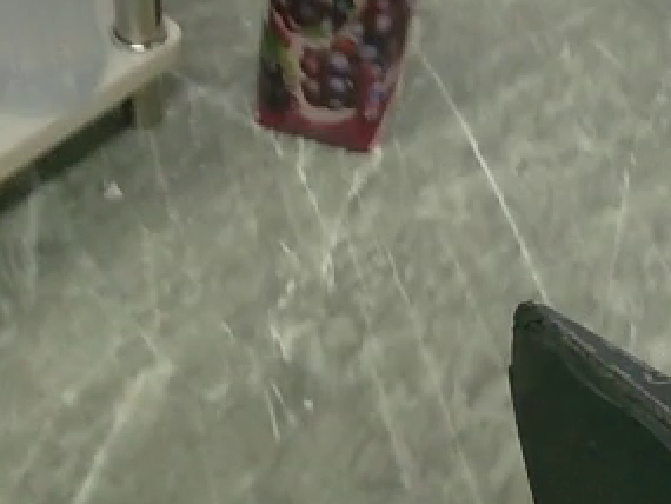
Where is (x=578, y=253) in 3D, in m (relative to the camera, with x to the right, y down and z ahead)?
(0.132, 0.000, 0.515)

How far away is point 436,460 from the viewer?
43.5cm

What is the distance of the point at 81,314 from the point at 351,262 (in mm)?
142

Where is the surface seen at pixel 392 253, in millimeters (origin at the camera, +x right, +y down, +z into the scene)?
(30, 0, 498)

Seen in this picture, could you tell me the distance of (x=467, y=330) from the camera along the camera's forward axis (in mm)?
478

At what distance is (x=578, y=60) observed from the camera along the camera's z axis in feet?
1.989

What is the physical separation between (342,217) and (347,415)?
0.382ft

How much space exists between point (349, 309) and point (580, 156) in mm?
183

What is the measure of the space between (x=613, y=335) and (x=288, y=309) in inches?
6.65

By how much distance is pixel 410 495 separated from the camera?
42.4 centimetres

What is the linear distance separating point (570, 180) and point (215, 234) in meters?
0.211

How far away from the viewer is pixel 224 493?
0.412m

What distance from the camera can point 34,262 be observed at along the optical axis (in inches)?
18.32

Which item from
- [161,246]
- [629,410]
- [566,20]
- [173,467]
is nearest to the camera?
[629,410]

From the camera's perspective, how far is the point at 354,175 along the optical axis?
0.525m

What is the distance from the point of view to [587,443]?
114mm

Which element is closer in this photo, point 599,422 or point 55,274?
point 599,422

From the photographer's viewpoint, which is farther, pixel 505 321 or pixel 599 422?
pixel 505 321

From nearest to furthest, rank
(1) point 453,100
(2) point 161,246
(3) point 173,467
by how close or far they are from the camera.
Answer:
(3) point 173,467 → (2) point 161,246 → (1) point 453,100

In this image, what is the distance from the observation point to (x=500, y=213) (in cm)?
52.4

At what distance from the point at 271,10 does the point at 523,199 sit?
7.06 inches

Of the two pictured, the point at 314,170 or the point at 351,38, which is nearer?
the point at 351,38

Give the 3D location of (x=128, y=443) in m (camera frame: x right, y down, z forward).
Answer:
(-0.095, 0.087, 0.418)
